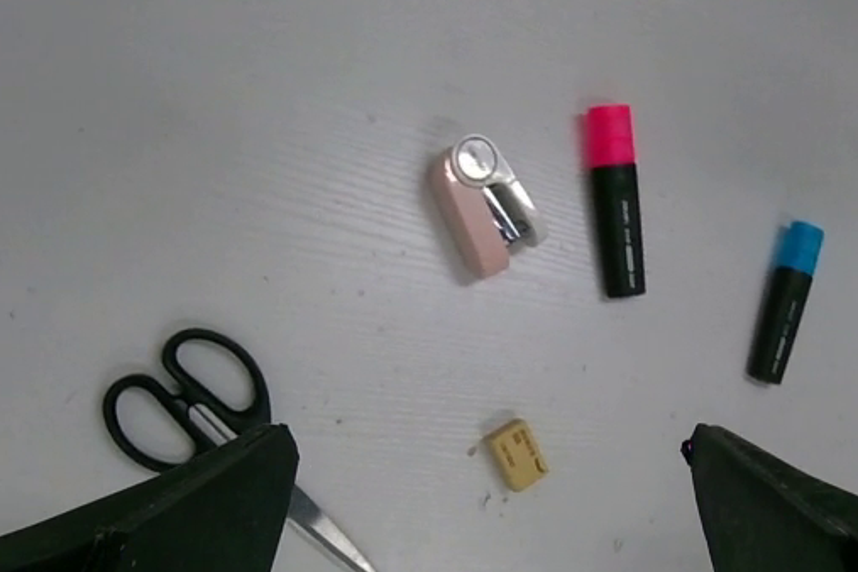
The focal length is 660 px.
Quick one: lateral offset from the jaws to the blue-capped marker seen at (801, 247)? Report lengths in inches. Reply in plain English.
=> Laterally, the blue-capped marker seen at (801, 247) lies away from the gripper tips by 7.4 inches right.
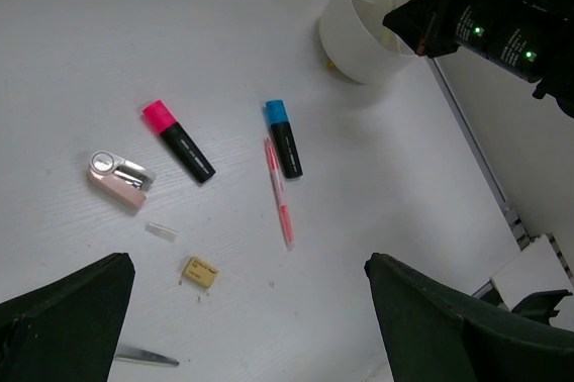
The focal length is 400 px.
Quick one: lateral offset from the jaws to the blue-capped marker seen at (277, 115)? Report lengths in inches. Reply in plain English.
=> Laterally, the blue-capped marker seen at (277, 115) lies away from the gripper tips by 0.9 inches right.
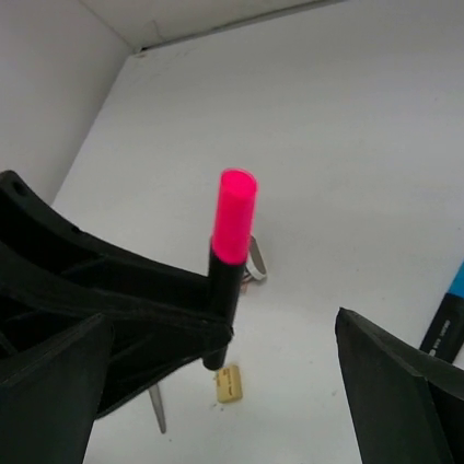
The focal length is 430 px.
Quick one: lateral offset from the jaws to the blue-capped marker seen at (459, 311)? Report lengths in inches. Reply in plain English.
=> Laterally, the blue-capped marker seen at (459, 311) lies away from the gripper tips by 6.6 inches right.
